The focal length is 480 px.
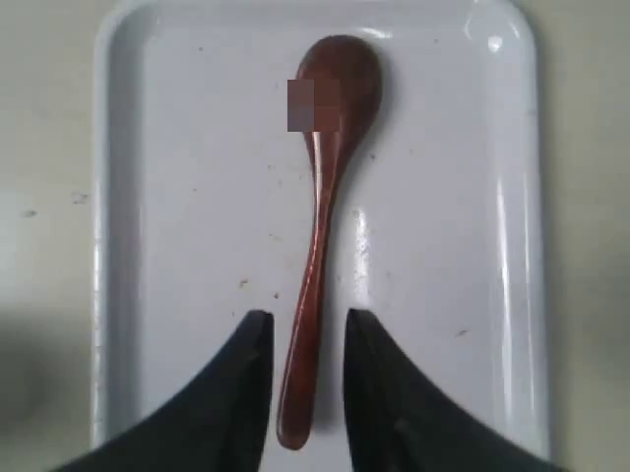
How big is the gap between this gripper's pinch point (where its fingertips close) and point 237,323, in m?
0.107

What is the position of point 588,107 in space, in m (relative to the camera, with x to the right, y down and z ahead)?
(0.128, -0.051, 0.229)

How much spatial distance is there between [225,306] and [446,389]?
0.107 m

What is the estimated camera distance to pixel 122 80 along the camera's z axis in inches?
8.59

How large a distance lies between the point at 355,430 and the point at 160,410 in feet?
0.153

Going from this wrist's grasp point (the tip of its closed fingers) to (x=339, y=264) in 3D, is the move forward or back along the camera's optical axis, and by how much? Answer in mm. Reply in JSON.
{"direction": "forward", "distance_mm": 102}

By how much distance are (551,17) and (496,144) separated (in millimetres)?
66

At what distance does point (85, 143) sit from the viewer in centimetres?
22.3

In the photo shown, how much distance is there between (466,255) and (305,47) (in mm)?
121

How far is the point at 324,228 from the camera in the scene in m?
0.218

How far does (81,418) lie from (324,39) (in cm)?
20.2

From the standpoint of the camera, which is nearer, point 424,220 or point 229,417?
point 229,417

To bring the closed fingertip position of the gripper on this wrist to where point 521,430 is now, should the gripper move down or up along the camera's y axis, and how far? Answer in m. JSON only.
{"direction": "down", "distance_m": 0.063}

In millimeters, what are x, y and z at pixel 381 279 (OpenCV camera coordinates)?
(31, 29, 222)

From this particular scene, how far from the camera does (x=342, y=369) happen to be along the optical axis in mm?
220

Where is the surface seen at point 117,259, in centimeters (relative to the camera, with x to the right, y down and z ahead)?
(-8.7, 1.9, 21.6)

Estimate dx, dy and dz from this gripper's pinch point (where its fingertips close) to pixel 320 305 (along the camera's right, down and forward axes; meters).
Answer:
(0.004, 0.008, 0.099)

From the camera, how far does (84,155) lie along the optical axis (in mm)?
223

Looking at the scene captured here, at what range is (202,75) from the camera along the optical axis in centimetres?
22.4

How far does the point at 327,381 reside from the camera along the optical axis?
220 mm

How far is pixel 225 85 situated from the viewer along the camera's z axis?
0.224m

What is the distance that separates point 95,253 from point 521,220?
7.42 inches

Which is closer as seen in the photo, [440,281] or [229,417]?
[229,417]

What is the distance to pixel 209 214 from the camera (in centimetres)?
22.2

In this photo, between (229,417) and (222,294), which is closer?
(229,417)
